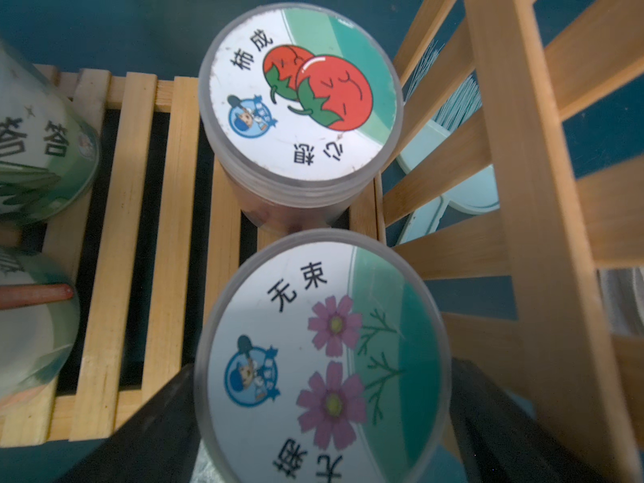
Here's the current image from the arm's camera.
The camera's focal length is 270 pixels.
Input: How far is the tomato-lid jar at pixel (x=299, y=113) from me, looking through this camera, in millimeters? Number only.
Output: 105
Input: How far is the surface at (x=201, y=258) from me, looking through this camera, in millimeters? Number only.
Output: 187
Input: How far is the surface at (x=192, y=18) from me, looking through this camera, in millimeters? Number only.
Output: 223
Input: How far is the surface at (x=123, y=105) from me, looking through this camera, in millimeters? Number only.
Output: 182
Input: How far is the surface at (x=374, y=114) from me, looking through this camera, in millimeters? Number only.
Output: 111
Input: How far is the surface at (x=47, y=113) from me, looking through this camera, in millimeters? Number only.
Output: 130
